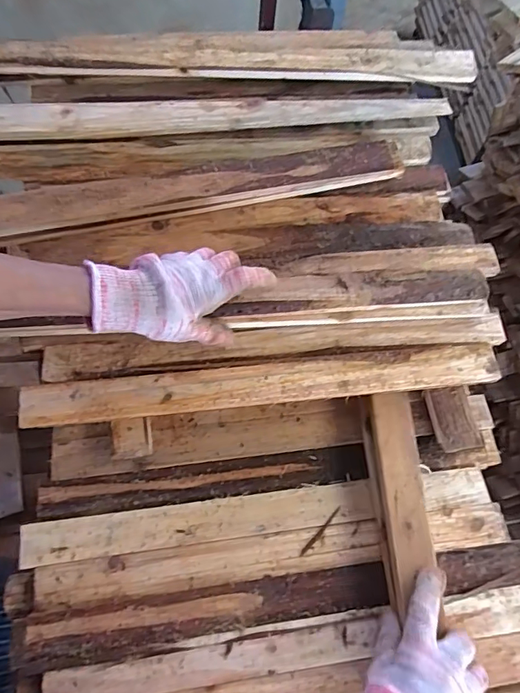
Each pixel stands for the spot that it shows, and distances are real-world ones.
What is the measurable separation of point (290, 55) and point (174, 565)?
61.9 cm

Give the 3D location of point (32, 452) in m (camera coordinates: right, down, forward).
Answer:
(-0.645, 0.300, 1.339)

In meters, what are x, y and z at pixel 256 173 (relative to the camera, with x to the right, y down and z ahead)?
(-0.004, -0.198, 0.539)

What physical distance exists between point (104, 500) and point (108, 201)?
12.66 inches

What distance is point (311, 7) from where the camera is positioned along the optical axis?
3.134 feet

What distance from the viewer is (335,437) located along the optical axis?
538mm

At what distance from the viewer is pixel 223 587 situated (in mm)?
470

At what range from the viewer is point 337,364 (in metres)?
0.499

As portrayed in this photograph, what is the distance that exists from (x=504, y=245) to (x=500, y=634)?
1.104 m

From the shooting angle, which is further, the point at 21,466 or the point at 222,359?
the point at 21,466

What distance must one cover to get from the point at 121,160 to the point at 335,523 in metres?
0.483

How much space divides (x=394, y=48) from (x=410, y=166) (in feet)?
0.528

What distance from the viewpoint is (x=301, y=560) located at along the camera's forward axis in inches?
19.11

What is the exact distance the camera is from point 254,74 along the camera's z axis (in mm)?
605

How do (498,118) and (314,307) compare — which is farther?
(498,118)

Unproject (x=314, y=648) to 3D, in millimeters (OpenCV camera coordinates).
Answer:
(52, 292, 457)

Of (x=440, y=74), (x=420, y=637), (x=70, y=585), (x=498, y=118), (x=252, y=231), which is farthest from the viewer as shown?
(x=498, y=118)

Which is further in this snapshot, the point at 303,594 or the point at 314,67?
the point at 314,67

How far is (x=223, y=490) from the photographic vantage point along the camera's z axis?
0.506 metres

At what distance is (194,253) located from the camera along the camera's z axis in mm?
479

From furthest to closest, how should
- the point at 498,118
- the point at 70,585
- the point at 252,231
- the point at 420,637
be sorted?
the point at 498,118 > the point at 252,231 > the point at 70,585 > the point at 420,637

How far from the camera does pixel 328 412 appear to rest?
548 mm

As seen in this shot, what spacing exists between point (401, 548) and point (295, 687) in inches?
6.39
